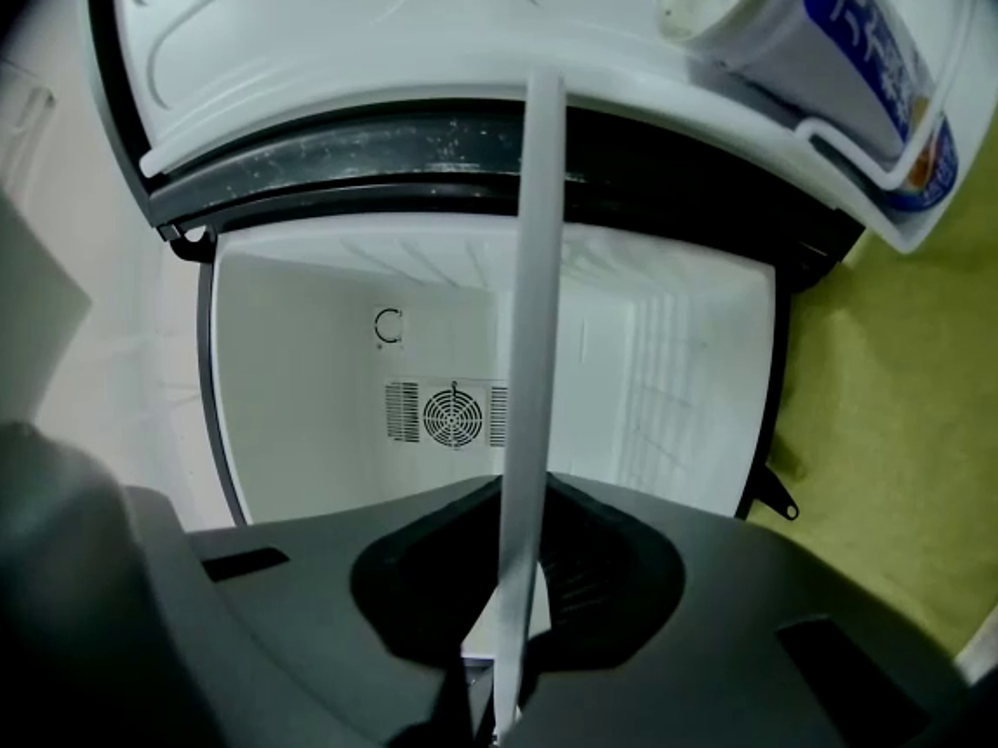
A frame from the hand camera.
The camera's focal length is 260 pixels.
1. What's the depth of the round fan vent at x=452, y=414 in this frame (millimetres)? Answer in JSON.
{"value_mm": 278}
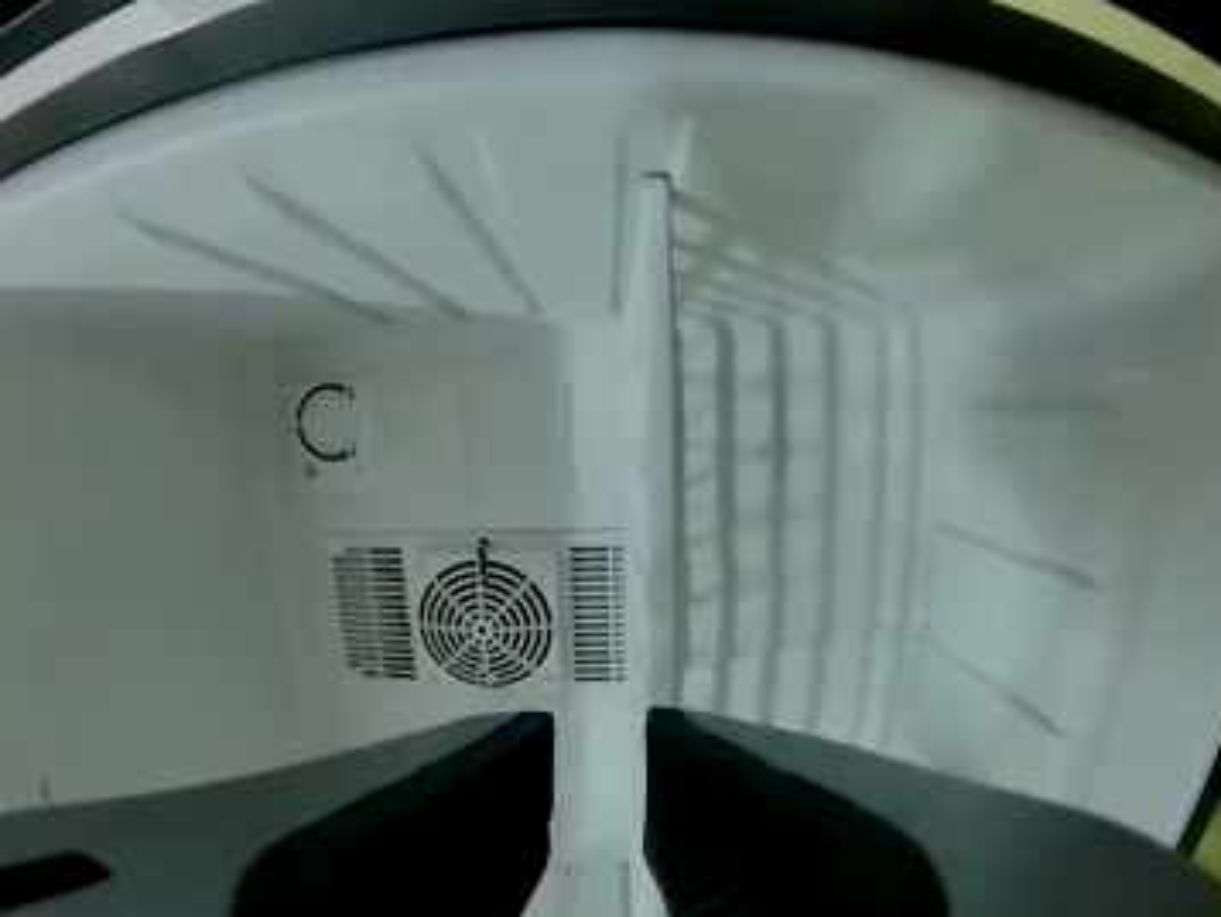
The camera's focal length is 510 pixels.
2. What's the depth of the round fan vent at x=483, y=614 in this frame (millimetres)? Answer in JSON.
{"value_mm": 291}
